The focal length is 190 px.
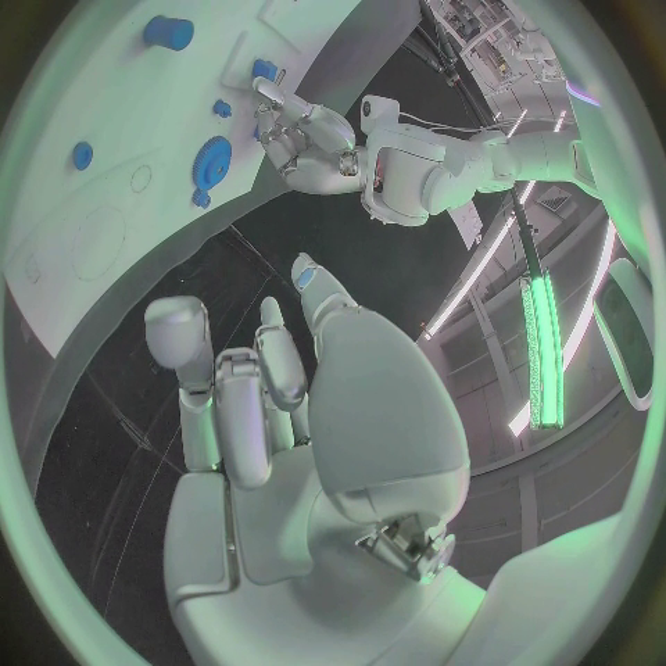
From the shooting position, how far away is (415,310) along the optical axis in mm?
1144

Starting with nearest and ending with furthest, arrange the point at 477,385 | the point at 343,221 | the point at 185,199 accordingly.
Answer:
the point at 185,199 → the point at 343,221 → the point at 477,385

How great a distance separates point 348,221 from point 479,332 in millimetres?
2544

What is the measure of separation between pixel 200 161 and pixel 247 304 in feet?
2.437

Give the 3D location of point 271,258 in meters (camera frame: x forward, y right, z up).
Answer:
(1.001, -0.314, 0.334)

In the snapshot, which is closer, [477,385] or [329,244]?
[329,244]

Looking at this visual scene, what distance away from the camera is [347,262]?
1.034 metres

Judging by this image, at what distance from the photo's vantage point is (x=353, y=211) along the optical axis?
3.050ft

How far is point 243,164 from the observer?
252 mm

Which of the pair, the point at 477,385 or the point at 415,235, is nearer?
the point at 415,235

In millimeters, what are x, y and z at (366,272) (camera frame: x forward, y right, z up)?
(1054, 236, 279)

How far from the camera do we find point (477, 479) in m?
1.129

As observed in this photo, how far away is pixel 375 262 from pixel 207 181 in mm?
975

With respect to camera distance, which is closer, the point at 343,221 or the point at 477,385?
the point at 343,221

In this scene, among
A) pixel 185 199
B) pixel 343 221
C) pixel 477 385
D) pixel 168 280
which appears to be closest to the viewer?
pixel 185 199

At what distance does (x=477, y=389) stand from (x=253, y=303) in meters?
2.894

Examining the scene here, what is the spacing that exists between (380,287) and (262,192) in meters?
0.842

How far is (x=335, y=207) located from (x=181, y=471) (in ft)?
3.843

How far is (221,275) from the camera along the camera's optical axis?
78.3 cm

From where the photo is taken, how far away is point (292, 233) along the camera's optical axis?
96.2 cm

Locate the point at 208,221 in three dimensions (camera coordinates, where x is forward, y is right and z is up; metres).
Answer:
(0.271, -0.210, 0.158)

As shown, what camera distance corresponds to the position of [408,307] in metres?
1.135

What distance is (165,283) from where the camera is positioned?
0.574 meters
